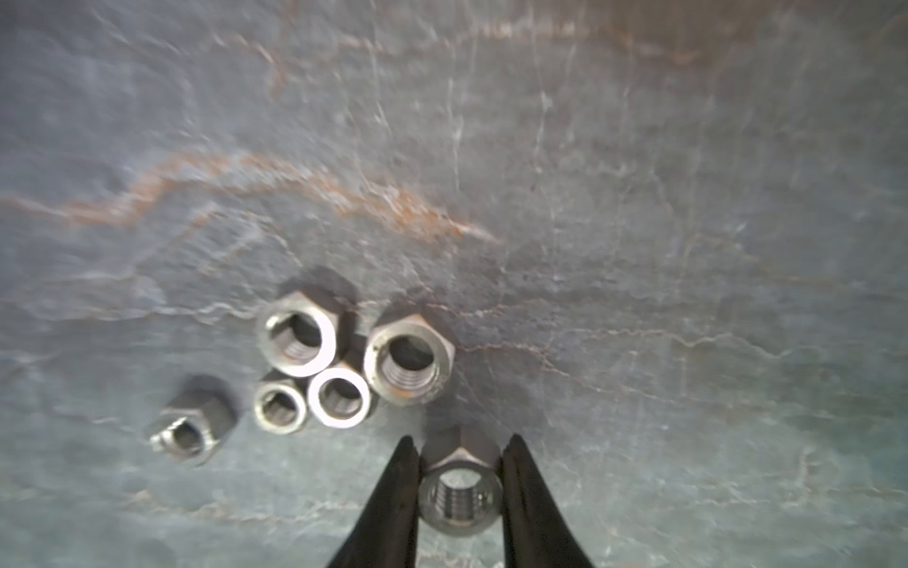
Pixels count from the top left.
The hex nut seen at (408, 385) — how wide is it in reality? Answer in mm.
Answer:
26 mm
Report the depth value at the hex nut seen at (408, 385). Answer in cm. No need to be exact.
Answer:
9 cm
